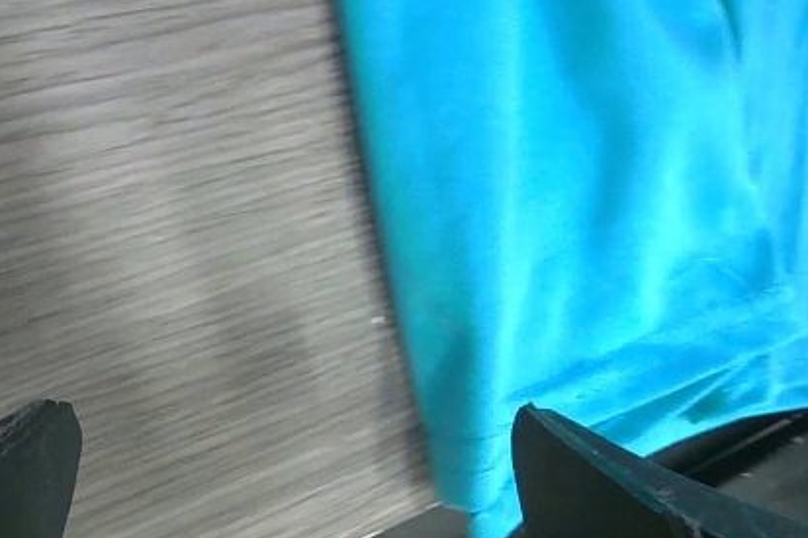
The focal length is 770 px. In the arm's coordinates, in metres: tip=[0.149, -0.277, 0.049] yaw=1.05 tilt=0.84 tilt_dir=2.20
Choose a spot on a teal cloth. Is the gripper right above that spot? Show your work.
Teal cloth: pixel (632, 67)
Where the gripper would land: (229, 389)
Offset right in the image ≈ 0.101 m
Offset up in the image ≈ 0.080 m
Image right, in the arm's axes = (cos(yaw), sin(yaw)) = (cos(1.05), sin(1.05)) = (0.498, 0.867)
Image up, in the arm's axes = (-sin(yaw), cos(yaw)) = (-0.867, 0.498)
Move = offset right · image right + offset up · image up = 0.101 · (0.498, 0.867) + 0.080 · (-0.867, 0.498) = (-0.019, 0.127) m
Target = tip + move = (0.149, -0.277) + (-0.019, 0.127) = (0.130, -0.150) m
Length of the move = √((-0.019)² + 0.127²) = 0.128 m
Lined up (within 0.02 m)? 0.128 ≥ 0.02, so no
